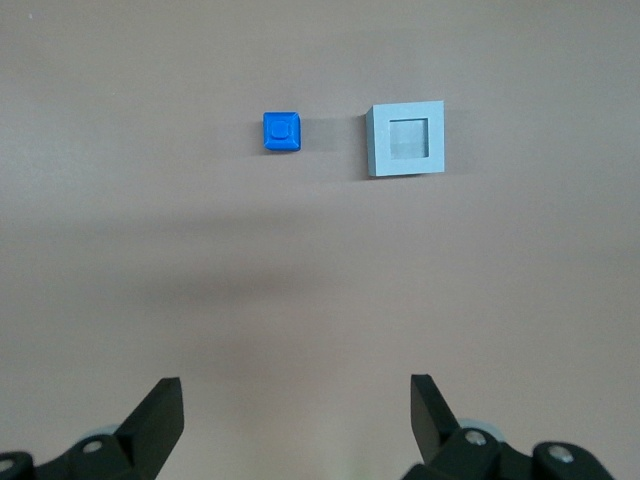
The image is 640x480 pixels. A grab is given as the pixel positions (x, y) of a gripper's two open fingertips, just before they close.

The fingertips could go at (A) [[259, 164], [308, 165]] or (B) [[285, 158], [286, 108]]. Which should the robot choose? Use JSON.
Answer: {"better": "B", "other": "misses"}

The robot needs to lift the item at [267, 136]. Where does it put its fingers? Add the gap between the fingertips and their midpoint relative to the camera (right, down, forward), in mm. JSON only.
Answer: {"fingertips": [[258, 133], [308, 133]], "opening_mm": 69, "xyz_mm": [-57, -148, 530]}

